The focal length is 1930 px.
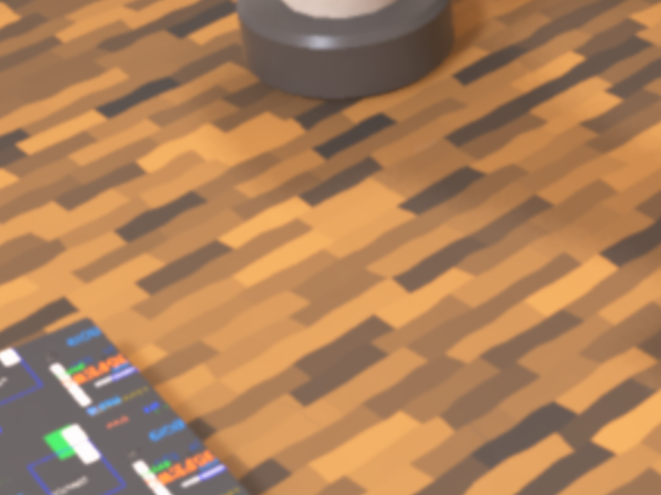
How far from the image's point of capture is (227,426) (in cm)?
73.2

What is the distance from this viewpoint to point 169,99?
92.8 centimetres

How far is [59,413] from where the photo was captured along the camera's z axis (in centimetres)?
71.1

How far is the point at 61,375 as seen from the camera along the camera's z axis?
2.389ft
